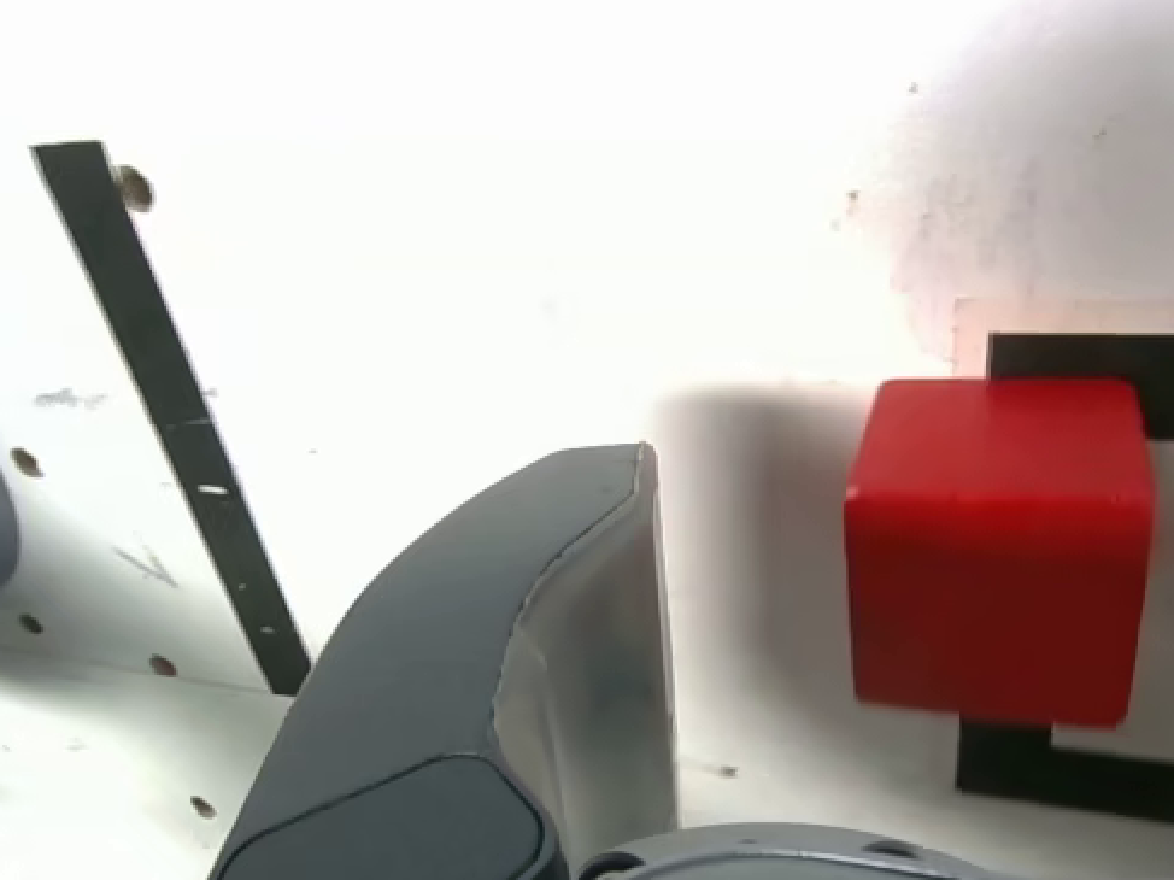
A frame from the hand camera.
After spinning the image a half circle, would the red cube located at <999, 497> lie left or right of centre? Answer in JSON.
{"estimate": "left"}
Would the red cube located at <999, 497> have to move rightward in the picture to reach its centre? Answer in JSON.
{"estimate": "no"}
